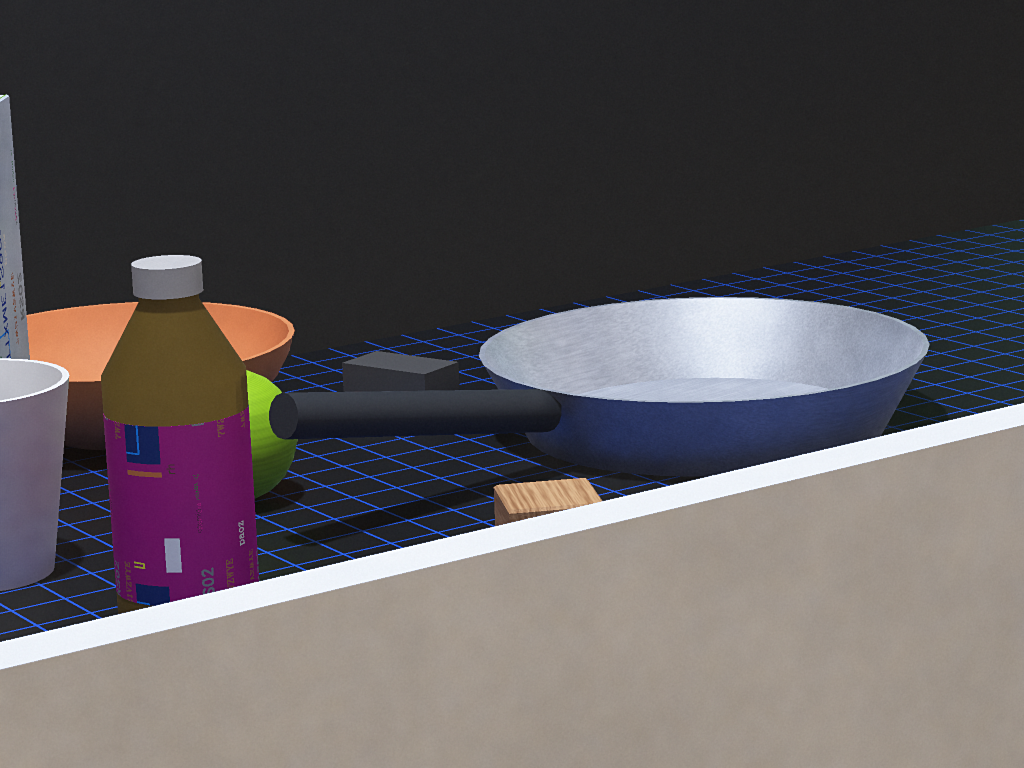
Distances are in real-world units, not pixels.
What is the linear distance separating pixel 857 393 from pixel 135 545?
1.324 ft

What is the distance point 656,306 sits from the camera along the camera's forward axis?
1.65 m

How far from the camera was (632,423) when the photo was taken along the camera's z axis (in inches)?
56.78

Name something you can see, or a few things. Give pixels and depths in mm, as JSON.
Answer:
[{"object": "pan", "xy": [658, 369], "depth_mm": 1639}]

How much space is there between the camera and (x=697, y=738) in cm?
88.8

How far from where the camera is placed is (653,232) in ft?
7.09

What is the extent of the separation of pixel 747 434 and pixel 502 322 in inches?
15.67

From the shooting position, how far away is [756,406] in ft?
4.68

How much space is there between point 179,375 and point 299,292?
30.79 inches

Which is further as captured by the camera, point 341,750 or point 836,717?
point 836,717

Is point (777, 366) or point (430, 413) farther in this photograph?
point (777, 366)

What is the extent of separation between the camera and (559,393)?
1453 mm

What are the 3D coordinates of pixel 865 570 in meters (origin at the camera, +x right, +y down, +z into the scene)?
(0.112, 0.059, 0.915)

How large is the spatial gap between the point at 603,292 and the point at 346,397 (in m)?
0.80

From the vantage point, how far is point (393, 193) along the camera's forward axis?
202.5 centimetres

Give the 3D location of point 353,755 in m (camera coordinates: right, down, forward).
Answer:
(-0.045, 0.105, 0.816)

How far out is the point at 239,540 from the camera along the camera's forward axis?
1245 mm

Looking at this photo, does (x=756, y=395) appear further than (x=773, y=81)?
No
